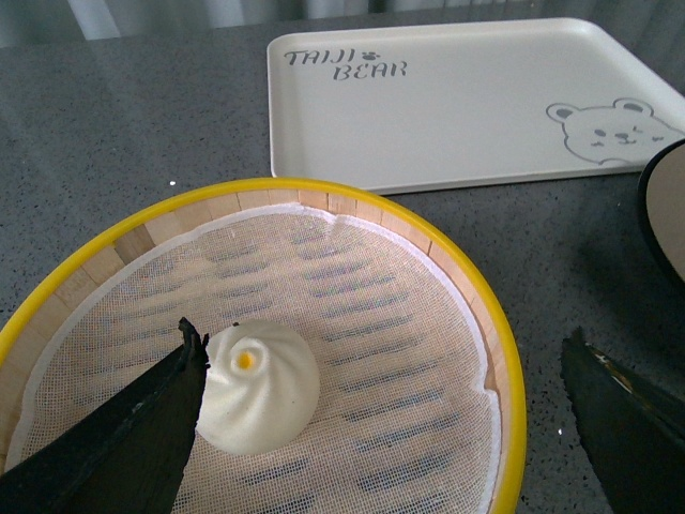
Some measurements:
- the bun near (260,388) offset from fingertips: Left: 4.0 centimetres, then down: 5.4 centimetres, then forward: 4.1 centimetres.
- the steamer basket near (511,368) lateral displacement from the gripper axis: Right: 5.7 centimetres.
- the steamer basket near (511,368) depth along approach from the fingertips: 4.6 centimetres.
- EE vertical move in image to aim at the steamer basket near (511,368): Down.
